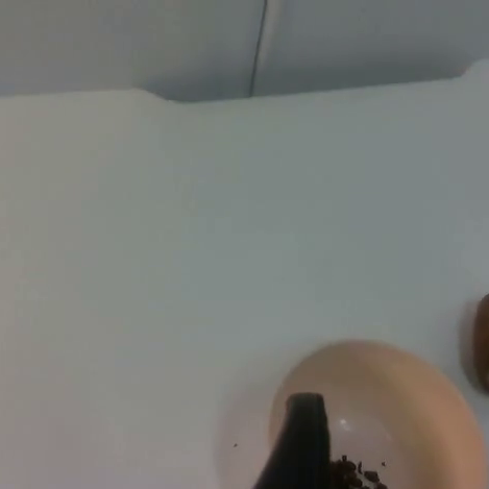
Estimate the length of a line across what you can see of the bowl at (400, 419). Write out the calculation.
Actual span ≈ 13.9 cm
Edges: (287, 375), (487, 465)
Span in pixels = √((487 − 287)² + (465 − 375)²) = 219 px
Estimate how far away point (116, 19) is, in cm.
59.7
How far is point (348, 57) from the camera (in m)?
0.730
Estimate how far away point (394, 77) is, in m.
0.781
